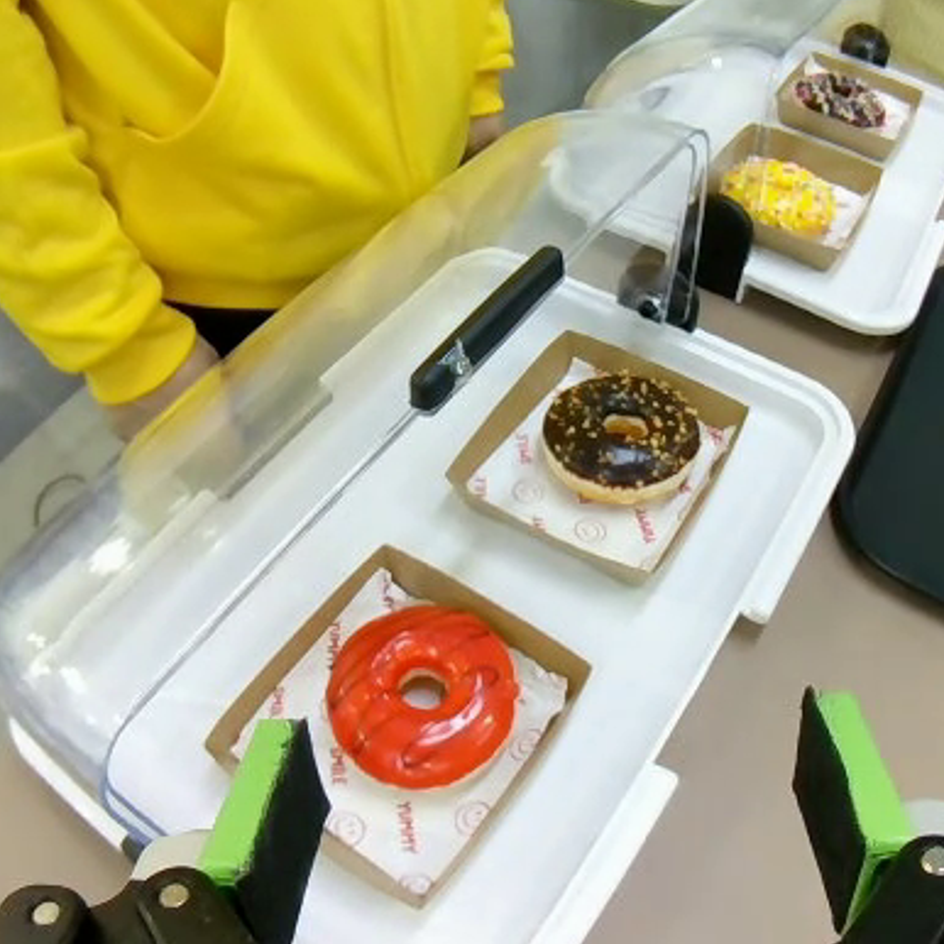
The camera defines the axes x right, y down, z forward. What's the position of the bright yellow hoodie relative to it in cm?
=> (-19.4, -22.8, 47.2)
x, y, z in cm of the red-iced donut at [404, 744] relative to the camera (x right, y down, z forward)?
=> (-3.8, 12.9, 38.4)
